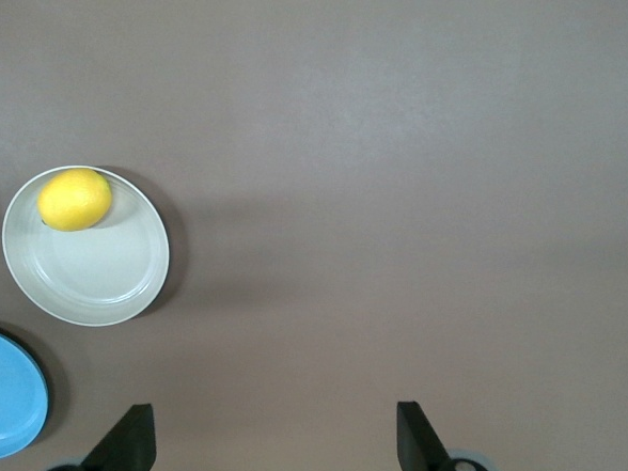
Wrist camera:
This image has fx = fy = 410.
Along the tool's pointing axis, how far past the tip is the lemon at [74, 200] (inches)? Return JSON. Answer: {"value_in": 11.7}
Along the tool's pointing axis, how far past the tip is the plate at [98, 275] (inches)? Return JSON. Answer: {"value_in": 14.2}
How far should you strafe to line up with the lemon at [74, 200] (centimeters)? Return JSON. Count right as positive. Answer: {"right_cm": -23.5}
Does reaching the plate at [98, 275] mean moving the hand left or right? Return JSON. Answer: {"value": "left"}
